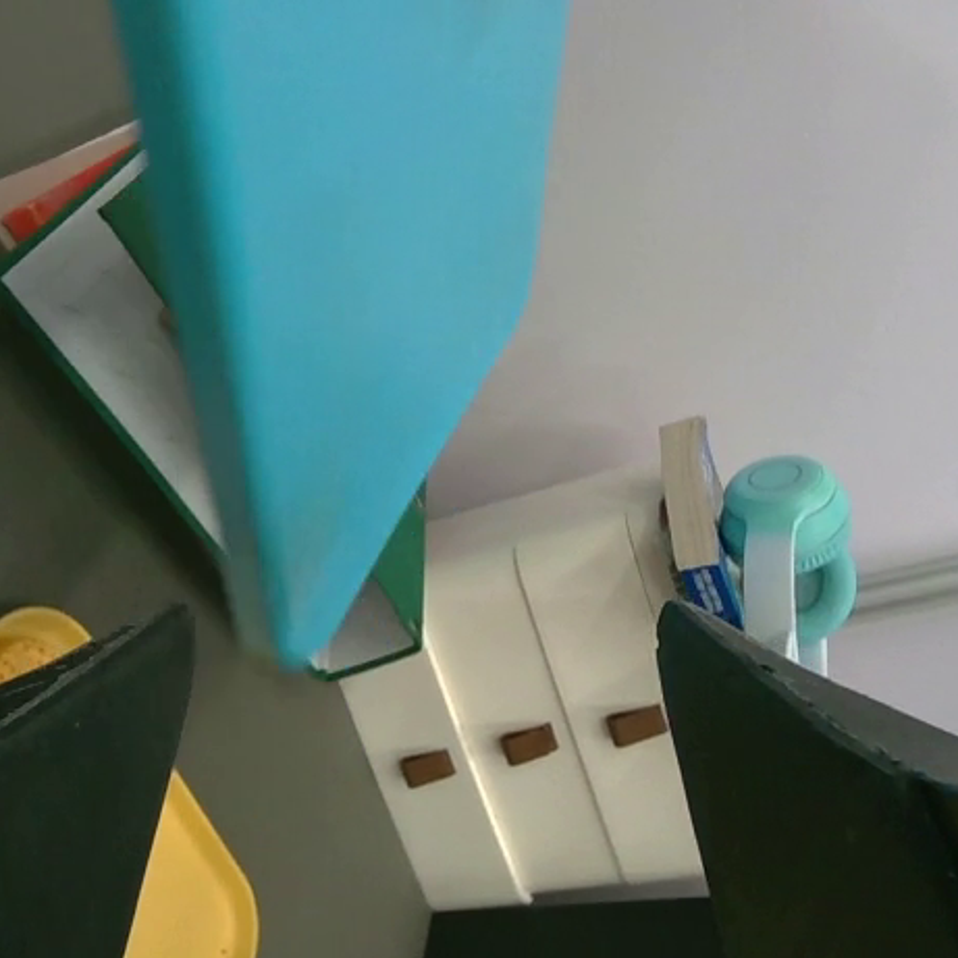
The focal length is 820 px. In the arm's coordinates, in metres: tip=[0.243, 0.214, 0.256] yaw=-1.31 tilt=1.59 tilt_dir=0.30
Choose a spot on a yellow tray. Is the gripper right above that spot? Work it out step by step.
Yellow tray: at (192, 940)
Going straight down, the gripper lands: left of the image
Offset right in the image ≈ 0.221 m
Offset up in the image ≈ 0.023 m
Image right, in the arm's axes = (cos(yaw), sin(yaw)) = (cos(-1.31), sin(-1.31)) = (0.258, -0.966)
Image up, in the arm's axes = (-sin(yaw), cos(yaw)) = (0.966, 0.258)
Move = offset right × image right + offset up × image up = 0.221 × (0.258, -0.966) + 0.023 × (0.966, 0.258) = (0.079, -0.208) m
Target = tip + move = (0.243, 0.214) + (0.079, -0.208) = (0.322, 0.006) m
Length of the move = √(0.079² + (-0.208)²) = 0.222 m
Lined up (within 0.02 m)? 0.222 ≥ 0.02, so no
